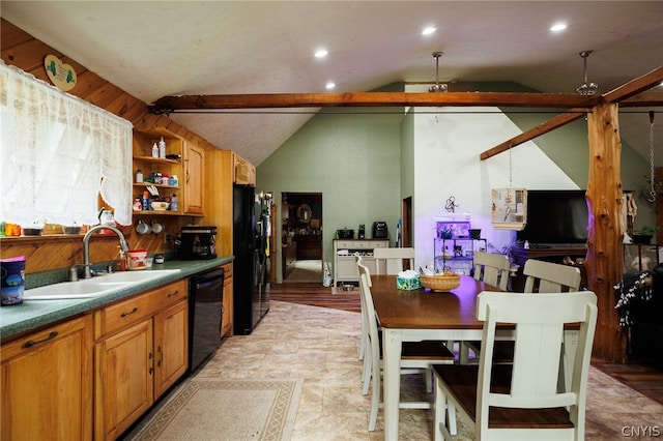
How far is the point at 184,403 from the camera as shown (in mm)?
2400

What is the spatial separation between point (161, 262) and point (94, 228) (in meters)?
1.03

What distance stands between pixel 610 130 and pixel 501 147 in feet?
6.07

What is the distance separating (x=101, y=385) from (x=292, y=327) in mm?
2580

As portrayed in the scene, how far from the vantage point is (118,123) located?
2.73 meters

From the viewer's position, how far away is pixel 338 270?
6.76m

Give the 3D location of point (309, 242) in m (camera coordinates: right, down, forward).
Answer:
(-0.78, 0.78, 11.84)

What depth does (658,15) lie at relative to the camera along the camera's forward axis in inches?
135

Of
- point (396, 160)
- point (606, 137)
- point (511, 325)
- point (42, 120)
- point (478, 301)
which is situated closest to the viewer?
point (478, 301)

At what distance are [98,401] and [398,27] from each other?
4.02 meters

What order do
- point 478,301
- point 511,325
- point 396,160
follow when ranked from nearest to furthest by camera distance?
point 478,301, point 511,325, point 396,160

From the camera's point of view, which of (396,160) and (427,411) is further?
(396,160)

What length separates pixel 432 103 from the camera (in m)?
3.44

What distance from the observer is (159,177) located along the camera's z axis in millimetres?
3182

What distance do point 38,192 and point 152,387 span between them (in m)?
1.39

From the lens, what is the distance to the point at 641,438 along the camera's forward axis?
200 centimetres

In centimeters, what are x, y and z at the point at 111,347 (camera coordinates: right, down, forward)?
(-117, 67, 179)

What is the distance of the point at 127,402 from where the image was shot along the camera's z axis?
1932mm

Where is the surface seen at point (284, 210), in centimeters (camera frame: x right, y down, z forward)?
(-115, -24, 826)

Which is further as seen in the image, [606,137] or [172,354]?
[606,137]

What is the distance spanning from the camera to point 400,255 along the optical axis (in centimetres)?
332

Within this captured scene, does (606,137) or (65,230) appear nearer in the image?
(65,230)

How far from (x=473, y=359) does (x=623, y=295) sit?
145cm
